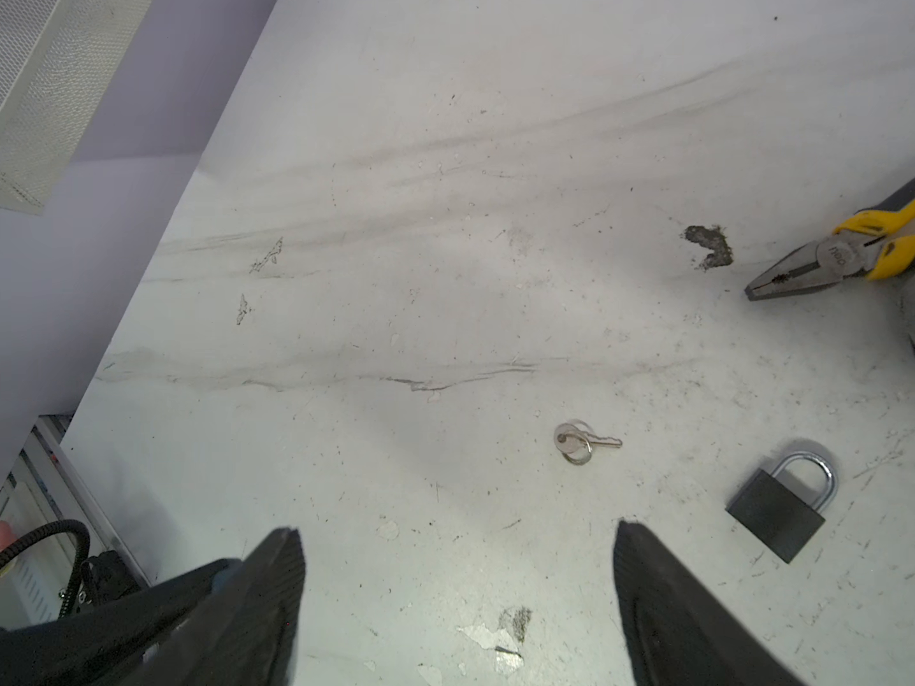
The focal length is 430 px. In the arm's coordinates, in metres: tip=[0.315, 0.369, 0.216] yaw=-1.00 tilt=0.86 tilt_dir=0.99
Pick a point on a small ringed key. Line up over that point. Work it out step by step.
Small ringed key: pixel (580, 444)
Where the gripper would land: (582, 480)
Gap right in the picture: about 0.001 m
Gap up in the picture: about 0.020 m
Picture right, in the arm's axes = (cos(yaw), sin(yaw)) = (cos(-1.00), sin(-1.00)) = (0.540, -0.841)
Picture up, in the arm's axes = (-sin(yaw), cos(yaw)) = (0.841, 0.540)
Move = gap right * picture right + gap up * picture up = 0.001 * (0.540, -0.841) + 0.020 * (0.841, 0.540) = (0.017, 0.010) m
Target = tip + move = (0.315, 0.369) + (0.017, 0.010) = (0.332, 0.379) m
Length of the move = sqrt(0.017^2 + 0.010^2) = 0.01972 m
Lined up to begin with (within 0.02 m)? 0.01972 < 0.02, so yes
